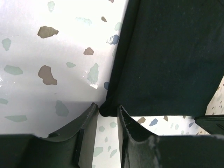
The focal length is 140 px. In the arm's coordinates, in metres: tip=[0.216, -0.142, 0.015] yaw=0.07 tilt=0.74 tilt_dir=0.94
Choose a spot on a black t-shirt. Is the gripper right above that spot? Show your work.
Black t-shirt: pixel (164, 52)
Going straight down, the gripper lands at: (103, 104)
Offset right in the image ≈ 0.087 m
Offset up in the image ≈ 0.056 m
Image right, in the arm's axes = (cos(yaw), sin(yaw)) = (cos(0.07), sin(0.07)) = (0.998, 0.070)
Image up, in the arm's axes = (-sin(yaw), cos(yaw)) = (-0.070, 0.998)
Move = offset right · image right + offset up · image up = 0.087 · (0.998, 0.070) + 0.056 · (-0.070, 0.998) = (0.083, 0.062) m
New position = tip + move = (0.216, -0.142) + (0.083, 0.062) = (0.299, -0.080) m
Distance to move = √(0.083² + 0.062²) = 0.104 m
Lined up (within 0.02 m)? 0.104 ≥ 0.02, so no
